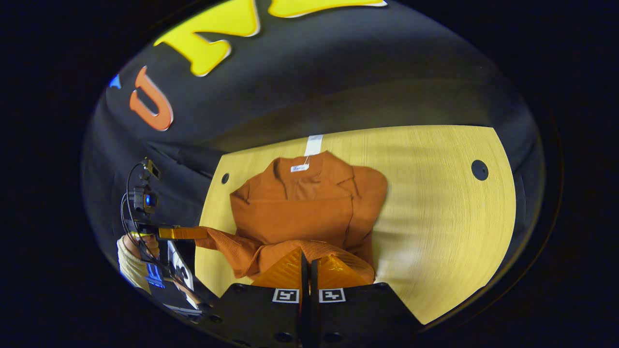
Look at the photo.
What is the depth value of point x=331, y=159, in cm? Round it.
Approx. 37 centimetres

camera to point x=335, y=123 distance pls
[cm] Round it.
Approx. 38 centimetres

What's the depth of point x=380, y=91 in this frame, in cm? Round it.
Approx. 24 centimetres

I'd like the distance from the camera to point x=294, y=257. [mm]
Approx. 113 millimetres

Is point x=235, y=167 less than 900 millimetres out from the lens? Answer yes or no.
Yes

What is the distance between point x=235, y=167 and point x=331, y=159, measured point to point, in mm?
Approx. 447 millimetres

